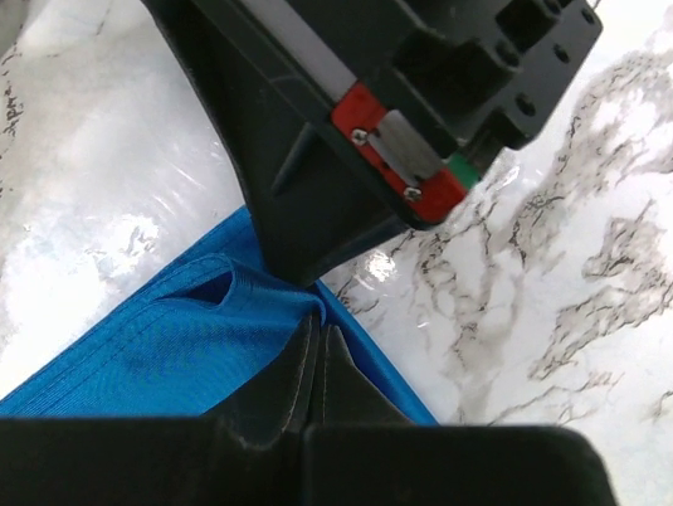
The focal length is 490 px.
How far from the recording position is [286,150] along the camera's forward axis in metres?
0.11

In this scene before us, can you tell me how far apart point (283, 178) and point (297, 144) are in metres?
0.01

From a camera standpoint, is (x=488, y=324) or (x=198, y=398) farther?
(x=488, y=324)

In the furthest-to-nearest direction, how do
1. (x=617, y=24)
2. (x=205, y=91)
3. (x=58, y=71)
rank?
1. (x=617, y=24)
2. (x=58, y=71)
3. (x=205, y=91)

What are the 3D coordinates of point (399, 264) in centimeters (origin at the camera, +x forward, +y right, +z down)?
(16.1, 2.1, 0.4)

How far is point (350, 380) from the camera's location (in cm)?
9.7

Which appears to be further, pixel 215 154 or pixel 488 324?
pixel 488 324

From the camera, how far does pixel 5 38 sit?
13.4 cm

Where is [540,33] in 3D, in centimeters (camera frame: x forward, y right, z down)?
(7.0, 2.9, -3.1)

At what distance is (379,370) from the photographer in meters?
0.16

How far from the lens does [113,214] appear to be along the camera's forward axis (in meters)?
0.14

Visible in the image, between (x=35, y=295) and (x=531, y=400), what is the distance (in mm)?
168

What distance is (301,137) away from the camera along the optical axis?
10.0 cm

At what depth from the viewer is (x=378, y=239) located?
0.10m

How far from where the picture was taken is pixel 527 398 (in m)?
0.18

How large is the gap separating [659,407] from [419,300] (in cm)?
11.2

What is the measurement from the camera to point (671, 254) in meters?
0.18

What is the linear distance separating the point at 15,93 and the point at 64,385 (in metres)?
0.08

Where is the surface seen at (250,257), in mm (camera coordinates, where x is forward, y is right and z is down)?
(147, -25, 1)

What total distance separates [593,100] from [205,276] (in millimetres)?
140

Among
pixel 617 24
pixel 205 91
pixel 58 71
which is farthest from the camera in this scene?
pixel 617 24

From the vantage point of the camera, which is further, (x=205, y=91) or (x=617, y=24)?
(x=617, y=24)
